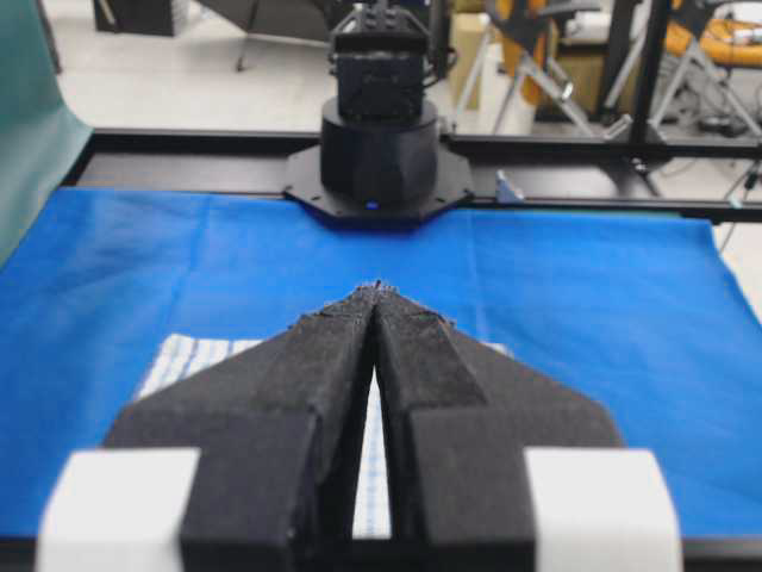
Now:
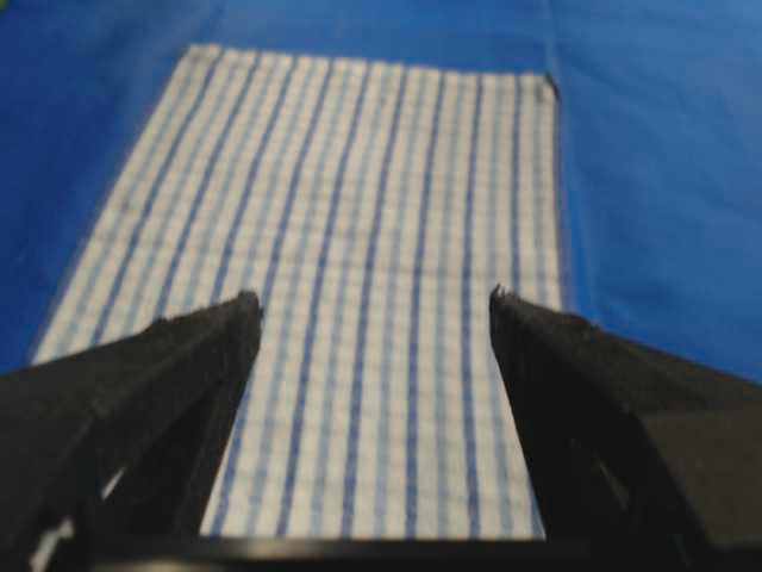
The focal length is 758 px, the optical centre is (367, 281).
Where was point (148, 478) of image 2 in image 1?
on the gripper
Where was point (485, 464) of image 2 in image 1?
out of view
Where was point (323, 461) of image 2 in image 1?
out of view
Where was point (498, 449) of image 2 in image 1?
out of view
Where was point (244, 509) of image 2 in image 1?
out of view
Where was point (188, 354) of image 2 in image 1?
on the gripper
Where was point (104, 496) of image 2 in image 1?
on the gripper
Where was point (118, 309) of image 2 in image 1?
out of view
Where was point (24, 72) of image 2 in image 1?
out of view
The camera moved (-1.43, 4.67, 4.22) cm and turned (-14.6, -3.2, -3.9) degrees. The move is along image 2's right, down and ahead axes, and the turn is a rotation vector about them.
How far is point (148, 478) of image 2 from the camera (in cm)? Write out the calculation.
In image 1: it moves with the camera, so can't triangulate
Depth ≈ 13.0 cm
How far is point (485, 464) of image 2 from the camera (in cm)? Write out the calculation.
In image 1: out of view, so can't triangulate
Depth ≈ 33.3 cm
